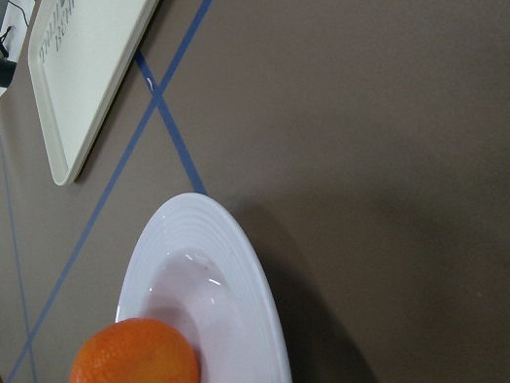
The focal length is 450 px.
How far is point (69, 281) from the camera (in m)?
0.471
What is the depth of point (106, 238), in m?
0.408
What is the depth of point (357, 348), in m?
0.197
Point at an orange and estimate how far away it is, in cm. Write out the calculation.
Position in the image: (139, 362)
Opposite edges: (75, 360), (196, 360)
Apparent size = 196 - 75 = 121 px
Actual size ≈ 6.0 cm
Distance from the camera = focal length × actual size / apparent size = 450 × 6.0 / 121 = 22.3 cm
